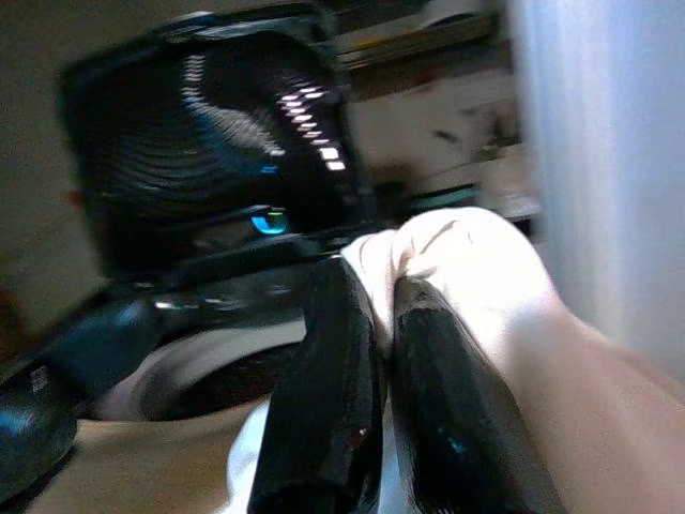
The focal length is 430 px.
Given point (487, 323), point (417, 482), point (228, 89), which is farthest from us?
point (228, 89)

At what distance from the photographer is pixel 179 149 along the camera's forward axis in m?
0.685

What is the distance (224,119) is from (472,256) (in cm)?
65.2

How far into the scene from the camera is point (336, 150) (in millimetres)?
692

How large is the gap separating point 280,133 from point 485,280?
0.632 m

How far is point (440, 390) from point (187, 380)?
0.814 meters

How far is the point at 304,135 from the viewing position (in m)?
0.682

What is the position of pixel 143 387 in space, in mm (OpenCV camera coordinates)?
(-321, 219, 694)

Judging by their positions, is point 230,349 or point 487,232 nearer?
point 487,232

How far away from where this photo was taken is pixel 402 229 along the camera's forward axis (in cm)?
9.7

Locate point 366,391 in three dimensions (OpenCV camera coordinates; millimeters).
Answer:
(4, 20, 61)

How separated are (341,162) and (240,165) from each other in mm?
163

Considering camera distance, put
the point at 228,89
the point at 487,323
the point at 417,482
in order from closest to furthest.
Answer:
the point at 417,482
the point at 487,323
the point at 228,89

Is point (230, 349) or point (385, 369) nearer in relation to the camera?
point (385, 369)

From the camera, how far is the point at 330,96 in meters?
0.680

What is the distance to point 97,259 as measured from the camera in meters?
0.734

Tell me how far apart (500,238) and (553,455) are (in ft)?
0.162

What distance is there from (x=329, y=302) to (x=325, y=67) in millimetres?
669

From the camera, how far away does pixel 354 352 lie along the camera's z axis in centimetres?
6.5

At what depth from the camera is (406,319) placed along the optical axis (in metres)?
0.074

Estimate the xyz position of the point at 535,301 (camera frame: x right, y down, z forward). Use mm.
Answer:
(41, 10, 89)

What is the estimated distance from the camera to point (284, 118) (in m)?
0.676

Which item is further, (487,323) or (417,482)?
(487,323)
